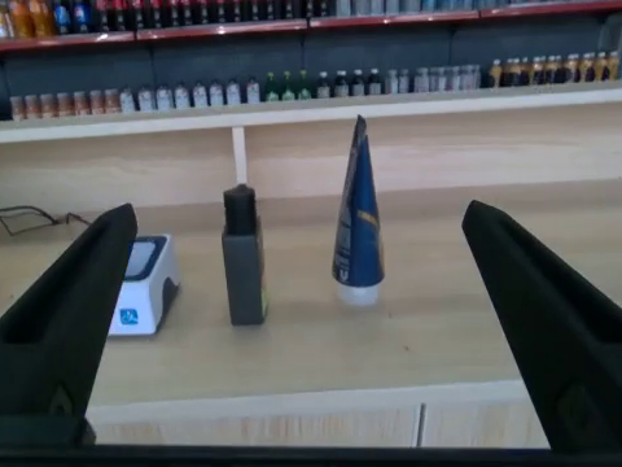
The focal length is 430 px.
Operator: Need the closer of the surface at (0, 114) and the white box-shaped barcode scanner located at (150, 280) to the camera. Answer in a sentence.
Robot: From the camera's viewpoint, the closer of the surface at (0, 114) and the white box-shaped barcode scanner located at (150, 280) is the white box-shaped barcode scanner located at (150, 280).
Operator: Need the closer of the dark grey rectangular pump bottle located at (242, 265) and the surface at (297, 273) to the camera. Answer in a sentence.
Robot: From the camera's viewpoint, the closer of the dark grey rectangular pump bottle located at (242, 265) and the surface at (297, 273) is the dark grey rectangular pump bottle located at (242, 265).
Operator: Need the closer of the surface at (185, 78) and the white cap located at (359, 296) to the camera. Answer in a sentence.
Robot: From the camera's viewpoint, the closer of the surface at (185, 78) and the white cap located at (359, 296) is the white cap located at (359, 296).
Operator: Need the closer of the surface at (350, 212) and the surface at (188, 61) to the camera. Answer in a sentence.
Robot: From the camera's viewpoint, the closer of the surface at (350, 212) and the surface at (188, 61) is the surface at (350, 212).
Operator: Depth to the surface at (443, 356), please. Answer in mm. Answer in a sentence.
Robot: The distance from the camera to the surface at (443, 356) comes out to 396 mm.
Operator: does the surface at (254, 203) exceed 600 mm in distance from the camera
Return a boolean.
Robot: false
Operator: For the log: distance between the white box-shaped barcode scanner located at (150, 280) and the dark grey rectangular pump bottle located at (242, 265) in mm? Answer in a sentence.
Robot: Measured point to point, the white box-shaped barcode scanner located at (150, 280) and the dark grey rectangular pump bottle located at (242, 265) are 95 mm apart.
